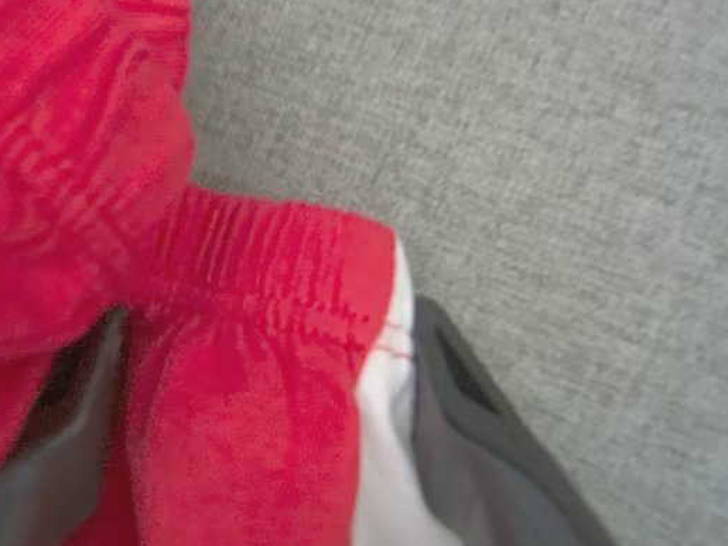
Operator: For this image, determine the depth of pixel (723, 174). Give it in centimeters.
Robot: 10.8cm.
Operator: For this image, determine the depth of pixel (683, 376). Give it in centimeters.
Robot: 10.2cm.
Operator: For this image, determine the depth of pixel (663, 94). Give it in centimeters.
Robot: 11.0cm.
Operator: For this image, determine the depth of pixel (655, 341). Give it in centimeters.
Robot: 10.3cm.
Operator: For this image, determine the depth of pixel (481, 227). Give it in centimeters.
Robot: 10.6cm.
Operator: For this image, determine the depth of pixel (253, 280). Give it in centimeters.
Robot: 9.6cm.
